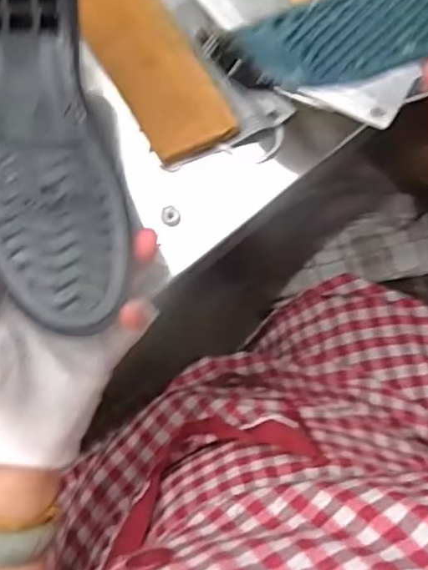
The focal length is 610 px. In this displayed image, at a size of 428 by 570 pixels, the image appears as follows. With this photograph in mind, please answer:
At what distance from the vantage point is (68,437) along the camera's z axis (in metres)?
0.303

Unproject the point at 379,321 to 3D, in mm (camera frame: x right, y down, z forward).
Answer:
(129, 28, 485)

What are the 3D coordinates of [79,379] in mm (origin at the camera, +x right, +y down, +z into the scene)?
(-67, 47, 306)

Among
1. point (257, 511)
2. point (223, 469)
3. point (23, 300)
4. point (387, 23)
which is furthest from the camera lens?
point (223, 469)

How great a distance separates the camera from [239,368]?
50.9 centimetres

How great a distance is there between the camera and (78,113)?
0.975 ft

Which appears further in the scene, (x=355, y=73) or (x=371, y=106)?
(x=371, y=106)

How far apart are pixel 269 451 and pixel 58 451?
6.08 inches

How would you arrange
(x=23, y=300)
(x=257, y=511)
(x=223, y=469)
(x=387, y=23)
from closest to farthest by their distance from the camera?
(x=387, y=23) → (x=23, y=300) → (x=257, y=511) → (x=223, y=469)

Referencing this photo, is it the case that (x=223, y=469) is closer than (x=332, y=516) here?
No

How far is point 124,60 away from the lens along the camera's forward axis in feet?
1.279

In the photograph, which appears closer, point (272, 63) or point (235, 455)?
point (272, 63)

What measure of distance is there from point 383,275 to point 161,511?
0.824 feet

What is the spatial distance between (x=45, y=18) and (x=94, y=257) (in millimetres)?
121

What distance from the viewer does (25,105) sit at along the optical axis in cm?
29.3

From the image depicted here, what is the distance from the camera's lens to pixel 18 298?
28.4 cm

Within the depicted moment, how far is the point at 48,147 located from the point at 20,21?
63 mm

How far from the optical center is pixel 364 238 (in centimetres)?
50.4

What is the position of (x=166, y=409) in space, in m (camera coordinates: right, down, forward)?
(-0.036, 0.092, 0.461)

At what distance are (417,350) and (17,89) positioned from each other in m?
0.339

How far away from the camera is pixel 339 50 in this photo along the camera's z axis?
0.229 meters

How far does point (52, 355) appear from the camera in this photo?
305 mm

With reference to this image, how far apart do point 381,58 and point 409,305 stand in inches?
11.30
